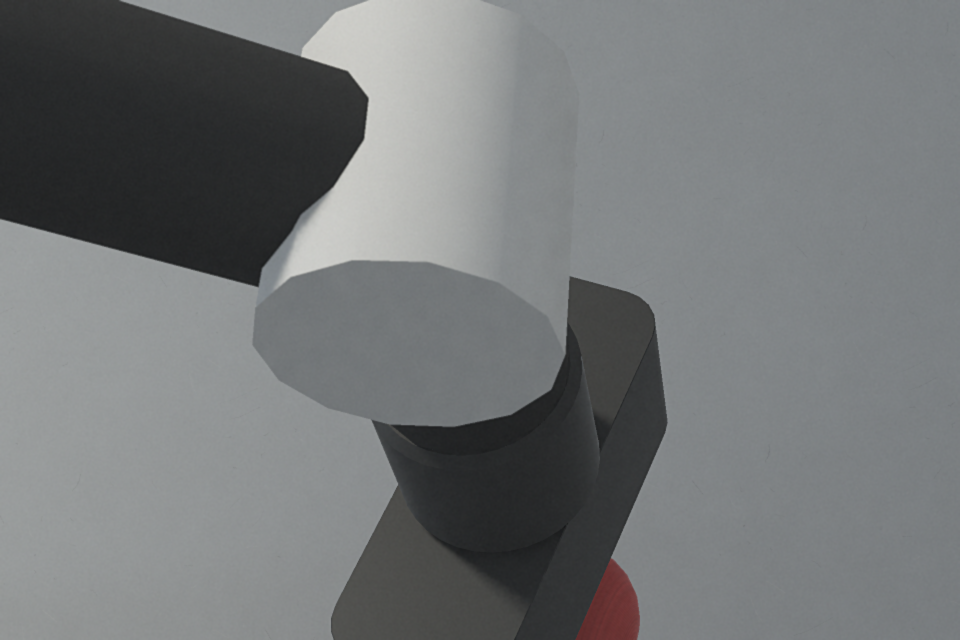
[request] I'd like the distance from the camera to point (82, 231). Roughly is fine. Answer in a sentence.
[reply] Point (82, 231) appears at a camera distance of 0.36 m.
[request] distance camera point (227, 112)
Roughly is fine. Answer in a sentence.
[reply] The distance from the camera to point (227, 112) comes out to 0.35 m.
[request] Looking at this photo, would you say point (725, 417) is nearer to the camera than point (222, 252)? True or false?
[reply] False
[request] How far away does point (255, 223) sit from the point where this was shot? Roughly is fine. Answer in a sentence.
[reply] The camera sees point (255, 223) at a depth of 0.35 m.
